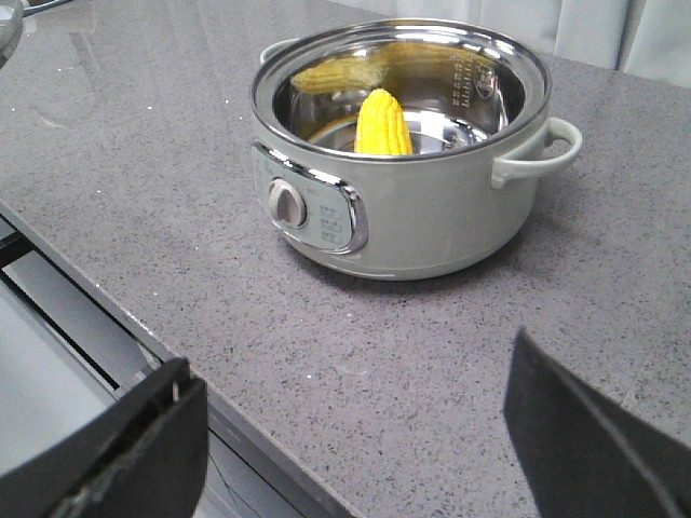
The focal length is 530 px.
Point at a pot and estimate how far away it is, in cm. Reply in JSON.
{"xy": [421, 215], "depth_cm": 37.5}
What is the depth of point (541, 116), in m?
0.376
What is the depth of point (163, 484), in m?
0.095
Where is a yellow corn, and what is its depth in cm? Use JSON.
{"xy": [382, 134], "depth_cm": 45.0}
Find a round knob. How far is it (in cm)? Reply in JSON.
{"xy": [286, 204], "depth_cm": 40.3}
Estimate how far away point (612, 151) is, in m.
0.566
